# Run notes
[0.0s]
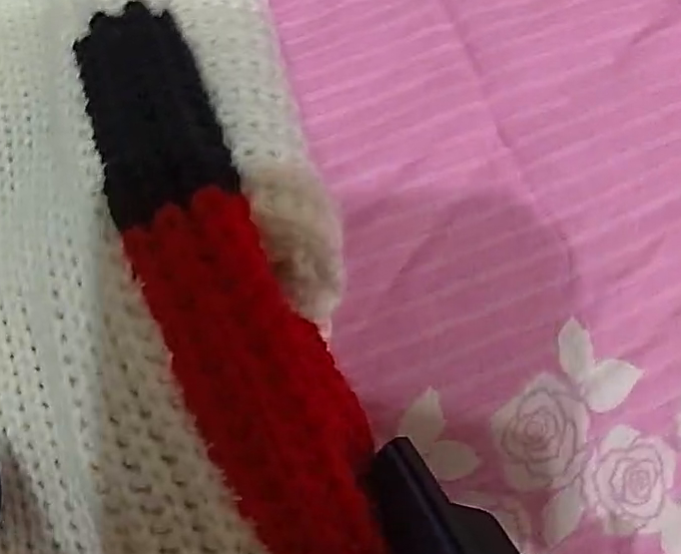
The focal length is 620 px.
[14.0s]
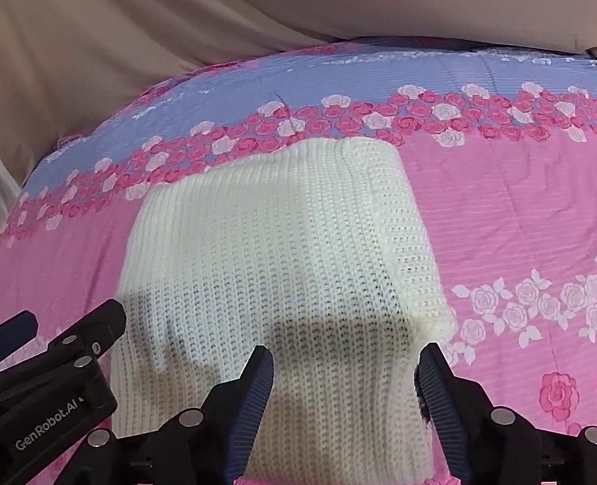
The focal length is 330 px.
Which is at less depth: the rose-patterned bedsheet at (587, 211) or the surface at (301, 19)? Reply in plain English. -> The nearer one is the rose-patterned bedsheet at (587, 211).
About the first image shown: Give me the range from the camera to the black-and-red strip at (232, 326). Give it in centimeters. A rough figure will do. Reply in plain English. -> Depth: 11 cm.
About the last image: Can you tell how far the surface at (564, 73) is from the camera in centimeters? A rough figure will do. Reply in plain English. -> The surface at (564, 73) sits about 36 cm away.
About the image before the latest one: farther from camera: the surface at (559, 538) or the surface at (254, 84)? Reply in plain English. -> The surface at (254, 84).
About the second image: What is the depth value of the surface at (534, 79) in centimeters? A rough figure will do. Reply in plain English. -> That's 36 cm.
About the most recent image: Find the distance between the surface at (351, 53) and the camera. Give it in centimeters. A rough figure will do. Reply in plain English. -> About 49 cm.
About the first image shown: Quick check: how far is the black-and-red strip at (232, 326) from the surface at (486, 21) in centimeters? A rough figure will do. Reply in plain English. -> Roughly 10 cm.
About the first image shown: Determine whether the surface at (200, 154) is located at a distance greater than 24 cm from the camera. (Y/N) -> N
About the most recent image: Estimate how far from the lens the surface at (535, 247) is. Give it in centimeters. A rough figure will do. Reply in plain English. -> It's roughly 24 cm from the lens.
